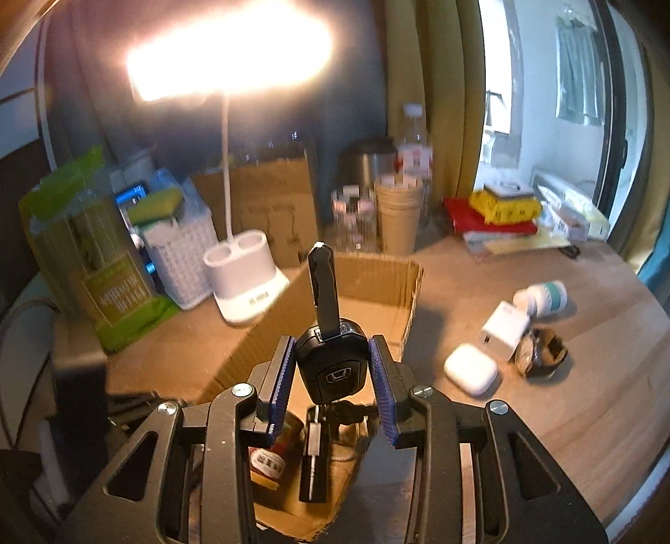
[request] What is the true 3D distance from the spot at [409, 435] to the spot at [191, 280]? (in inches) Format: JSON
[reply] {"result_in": 13.7}
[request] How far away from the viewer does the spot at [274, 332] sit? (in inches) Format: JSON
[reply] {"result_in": 9.6}
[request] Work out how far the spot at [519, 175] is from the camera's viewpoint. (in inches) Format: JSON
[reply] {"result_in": 70.3}
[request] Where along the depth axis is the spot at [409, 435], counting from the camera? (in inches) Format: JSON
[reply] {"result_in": 2.5}
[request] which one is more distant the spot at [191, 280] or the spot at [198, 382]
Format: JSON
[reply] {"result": "spot at [191, 280]"}
